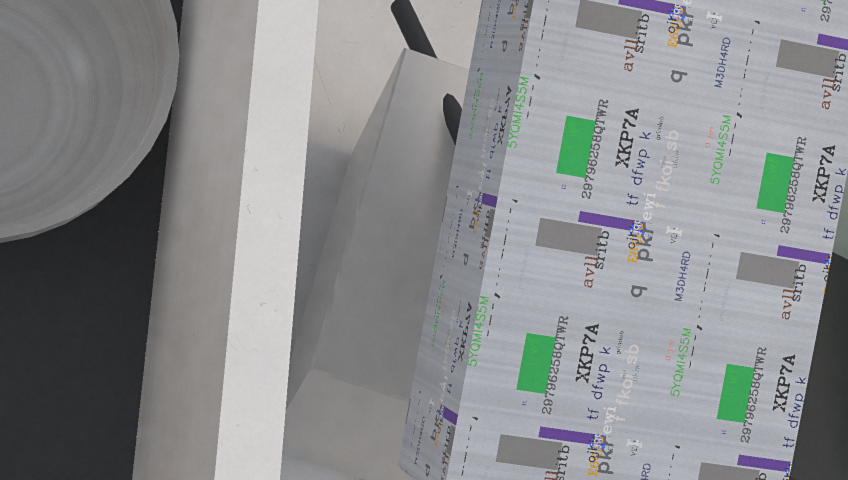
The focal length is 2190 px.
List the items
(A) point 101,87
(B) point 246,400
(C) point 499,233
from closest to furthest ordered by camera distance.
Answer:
1. (B) point 246,400
2. (C) point 499,233
3. (A) point 101,87

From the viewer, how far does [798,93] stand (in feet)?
1.685

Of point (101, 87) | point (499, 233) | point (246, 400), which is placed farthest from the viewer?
point (101, 87)

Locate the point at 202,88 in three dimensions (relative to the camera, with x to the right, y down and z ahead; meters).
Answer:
(-0.060, -0.041, 0.595)

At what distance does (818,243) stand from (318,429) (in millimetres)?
181

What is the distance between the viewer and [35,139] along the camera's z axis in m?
0.686

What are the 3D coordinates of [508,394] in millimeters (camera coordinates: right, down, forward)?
(19, 35, 502)

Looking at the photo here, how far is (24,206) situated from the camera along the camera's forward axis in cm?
66.8

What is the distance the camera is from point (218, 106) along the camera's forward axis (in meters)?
0.540

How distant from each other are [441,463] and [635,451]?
0.046 metres

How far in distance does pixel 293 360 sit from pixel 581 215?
18.5 centimetres

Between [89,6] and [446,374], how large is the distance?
236 mm

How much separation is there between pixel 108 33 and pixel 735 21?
0.250 metres

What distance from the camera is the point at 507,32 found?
50.9 centimetres

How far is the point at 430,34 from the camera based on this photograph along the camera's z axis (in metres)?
0.732

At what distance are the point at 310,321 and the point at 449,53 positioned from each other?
12.6cm

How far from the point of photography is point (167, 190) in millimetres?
674

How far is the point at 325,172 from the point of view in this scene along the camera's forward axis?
0.705 meters

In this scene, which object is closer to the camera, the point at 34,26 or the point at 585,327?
the point at 585,327

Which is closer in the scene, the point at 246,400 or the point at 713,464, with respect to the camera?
the point at 246,400

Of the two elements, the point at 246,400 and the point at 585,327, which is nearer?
the point at 246,400

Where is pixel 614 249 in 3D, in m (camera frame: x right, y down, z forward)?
(0.044, 0.002, 0.505)

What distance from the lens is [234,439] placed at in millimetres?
441
